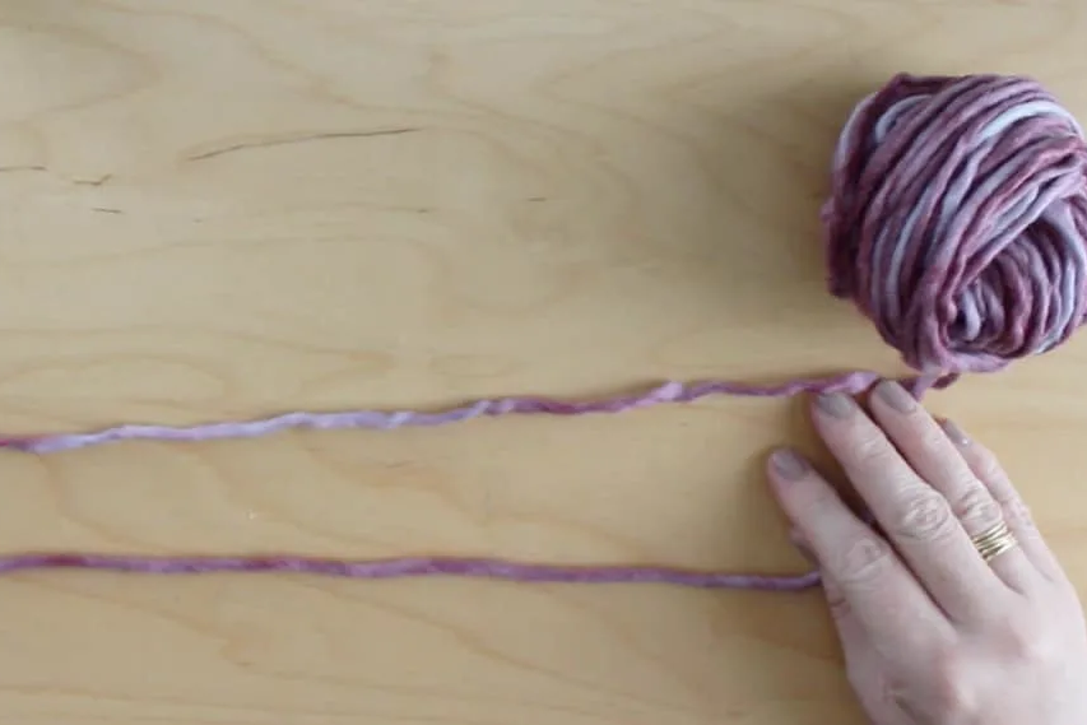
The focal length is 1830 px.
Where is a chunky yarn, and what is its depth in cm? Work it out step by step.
Location: (969, 221)
Endpoints: (902, 74), (1021, 356)
Apparent size = sqrt((1021 - 902)^2 + (356 - 74)^2) = 306 px
Physical size ≈ 10.3 cm
Depth = focal length * physical size / apparent size = 1830 * 10.3 / 306 = 61.6 cm
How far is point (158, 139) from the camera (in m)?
0.658
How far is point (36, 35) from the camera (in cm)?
65.0
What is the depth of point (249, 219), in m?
0.663
